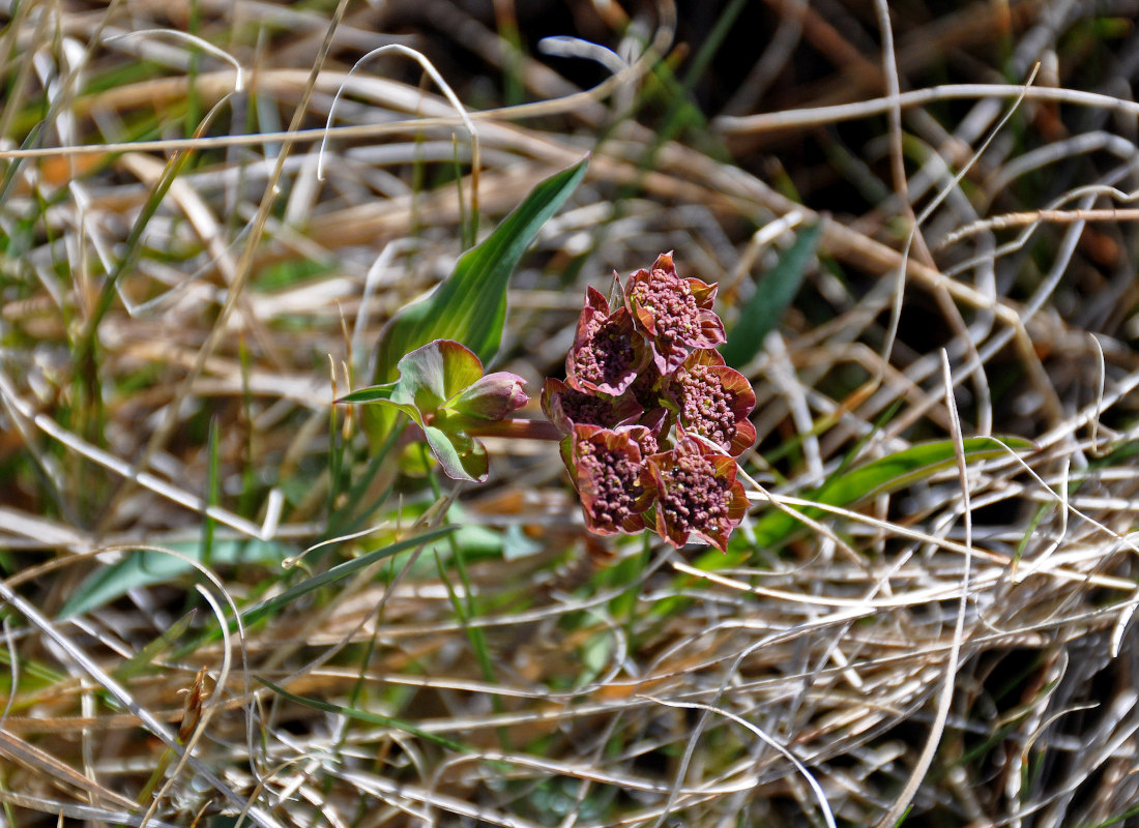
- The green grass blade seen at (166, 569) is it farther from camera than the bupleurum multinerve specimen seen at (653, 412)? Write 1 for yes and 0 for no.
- 1
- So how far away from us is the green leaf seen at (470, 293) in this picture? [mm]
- ~199 mm.
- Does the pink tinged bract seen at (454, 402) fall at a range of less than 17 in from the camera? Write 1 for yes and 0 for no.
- 1
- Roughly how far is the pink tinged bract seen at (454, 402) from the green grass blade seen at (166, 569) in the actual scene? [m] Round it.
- ~0.06 m.
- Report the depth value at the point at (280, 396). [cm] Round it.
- ~26 cm.
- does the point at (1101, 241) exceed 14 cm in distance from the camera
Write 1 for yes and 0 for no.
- 1
